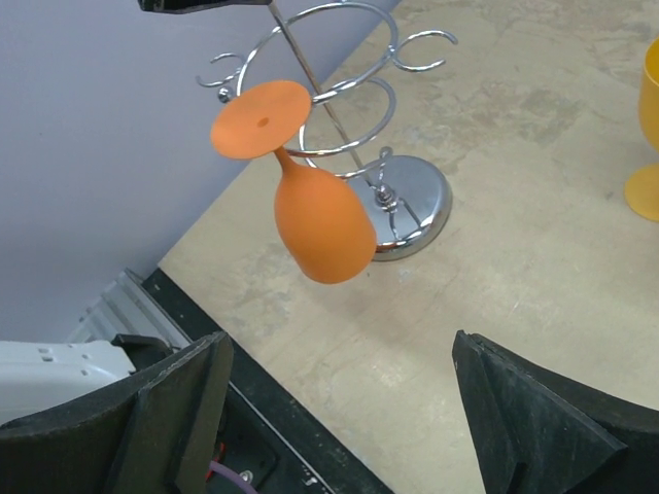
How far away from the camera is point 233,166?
73.1 centimetres

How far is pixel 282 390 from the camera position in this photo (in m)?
0.497

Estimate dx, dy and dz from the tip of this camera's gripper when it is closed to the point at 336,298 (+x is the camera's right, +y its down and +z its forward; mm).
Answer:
(4, 33, 376)

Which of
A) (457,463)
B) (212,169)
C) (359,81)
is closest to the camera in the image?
(359,81)

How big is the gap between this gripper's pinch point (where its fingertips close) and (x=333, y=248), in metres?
0.236

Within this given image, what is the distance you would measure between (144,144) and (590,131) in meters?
0.569

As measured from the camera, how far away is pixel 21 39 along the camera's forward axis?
495 mm

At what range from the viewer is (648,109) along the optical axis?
339mm

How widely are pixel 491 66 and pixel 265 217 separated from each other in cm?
38.3

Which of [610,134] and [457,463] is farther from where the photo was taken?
[610,134]

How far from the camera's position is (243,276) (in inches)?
23.54

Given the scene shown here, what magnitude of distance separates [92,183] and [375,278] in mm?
395

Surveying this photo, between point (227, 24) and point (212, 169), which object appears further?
point (212, 169)

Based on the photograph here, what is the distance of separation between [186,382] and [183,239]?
60.6 centimetres

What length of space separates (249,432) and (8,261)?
1.242 feet

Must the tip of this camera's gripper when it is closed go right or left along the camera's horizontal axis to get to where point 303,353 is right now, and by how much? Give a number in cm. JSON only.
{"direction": "left", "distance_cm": 3.4}

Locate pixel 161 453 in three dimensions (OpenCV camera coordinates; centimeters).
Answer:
(-3.5, 4.3, 9.2)

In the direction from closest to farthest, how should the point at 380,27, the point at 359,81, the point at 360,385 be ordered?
the point at 359,81
the point at 360,385
the point at 380,27

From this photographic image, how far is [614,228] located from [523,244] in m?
0.088

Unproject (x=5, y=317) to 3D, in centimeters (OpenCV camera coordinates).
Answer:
(-42.5, 9.3, 59.9)

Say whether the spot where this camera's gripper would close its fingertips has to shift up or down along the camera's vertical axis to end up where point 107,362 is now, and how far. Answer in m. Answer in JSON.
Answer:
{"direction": "down", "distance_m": 0.066}

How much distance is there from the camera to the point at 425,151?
585 mm

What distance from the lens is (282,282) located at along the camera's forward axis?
56.7 centimetres

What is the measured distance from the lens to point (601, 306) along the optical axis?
40.4 centimetres

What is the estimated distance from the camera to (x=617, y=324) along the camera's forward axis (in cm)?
39.1

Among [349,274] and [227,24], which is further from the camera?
[227,24]

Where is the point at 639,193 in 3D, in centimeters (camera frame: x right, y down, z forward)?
(31.9, -5.4, 44.2)
